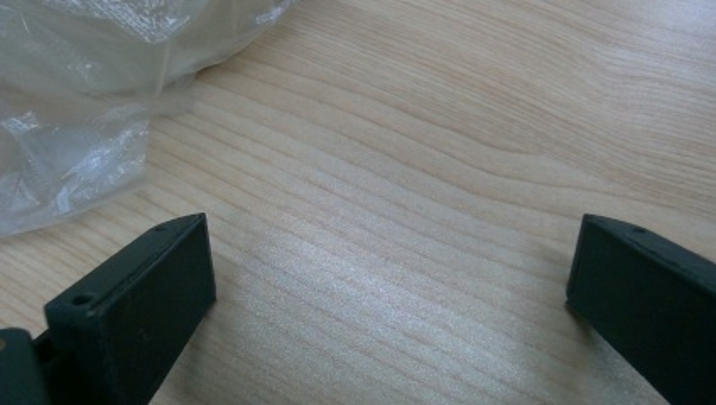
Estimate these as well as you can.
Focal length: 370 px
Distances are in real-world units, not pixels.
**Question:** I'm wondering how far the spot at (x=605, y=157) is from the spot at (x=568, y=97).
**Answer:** 25mm

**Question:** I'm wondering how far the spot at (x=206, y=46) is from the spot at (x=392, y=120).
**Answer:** 65mm

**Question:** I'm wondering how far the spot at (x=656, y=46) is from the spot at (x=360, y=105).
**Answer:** 114mm

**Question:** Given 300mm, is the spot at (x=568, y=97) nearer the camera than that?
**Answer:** yes

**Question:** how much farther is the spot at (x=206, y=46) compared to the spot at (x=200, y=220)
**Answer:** 43mm

